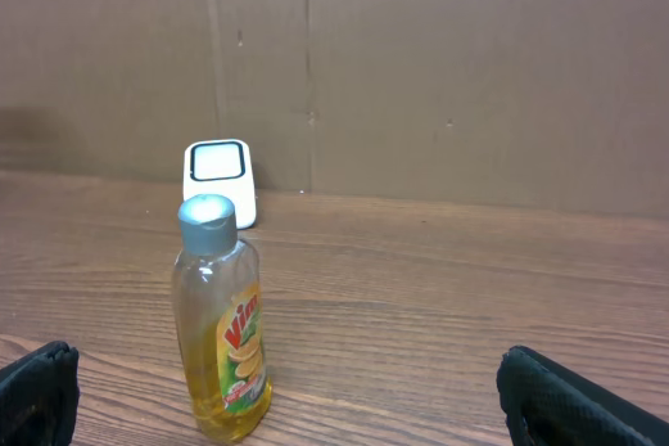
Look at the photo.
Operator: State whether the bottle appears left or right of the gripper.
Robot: left
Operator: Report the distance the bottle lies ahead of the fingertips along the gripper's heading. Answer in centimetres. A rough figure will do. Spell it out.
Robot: twelve centimetres
